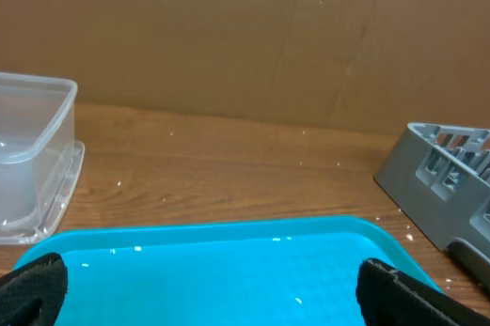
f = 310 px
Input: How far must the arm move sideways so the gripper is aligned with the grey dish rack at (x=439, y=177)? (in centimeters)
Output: Right: 30.2 cm
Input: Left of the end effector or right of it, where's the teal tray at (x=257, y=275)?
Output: Right
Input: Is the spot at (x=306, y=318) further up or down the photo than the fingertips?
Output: Down
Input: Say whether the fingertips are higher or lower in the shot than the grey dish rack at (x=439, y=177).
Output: Lower
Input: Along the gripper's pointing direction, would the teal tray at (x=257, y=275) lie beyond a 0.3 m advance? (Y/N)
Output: N
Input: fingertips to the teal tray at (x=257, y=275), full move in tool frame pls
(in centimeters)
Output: Right: 4.6 cm, down: 17.0 cm and forward: 16.0 cm
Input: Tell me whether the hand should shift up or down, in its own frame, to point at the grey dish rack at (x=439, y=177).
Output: Down
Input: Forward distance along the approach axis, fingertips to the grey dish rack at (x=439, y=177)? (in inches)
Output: 11.2 in
